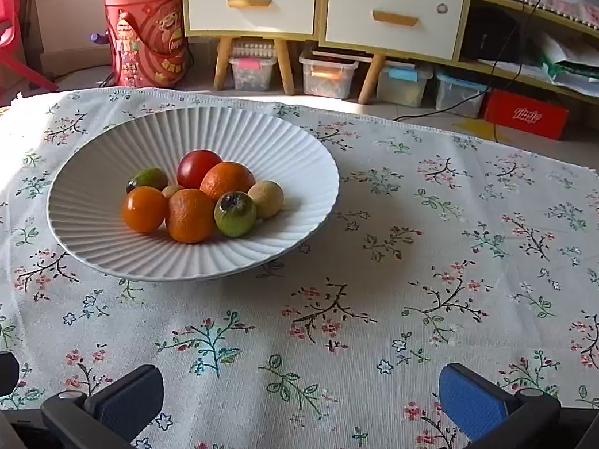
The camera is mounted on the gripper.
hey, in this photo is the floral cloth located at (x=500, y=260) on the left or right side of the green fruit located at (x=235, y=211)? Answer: Right
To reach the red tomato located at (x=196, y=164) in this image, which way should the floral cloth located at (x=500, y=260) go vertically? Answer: Up
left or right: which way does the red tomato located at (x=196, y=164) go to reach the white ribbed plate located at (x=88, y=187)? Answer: Left
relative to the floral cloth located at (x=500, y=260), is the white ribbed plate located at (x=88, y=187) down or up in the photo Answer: Up
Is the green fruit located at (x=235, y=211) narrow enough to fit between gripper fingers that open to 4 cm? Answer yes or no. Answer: Yes
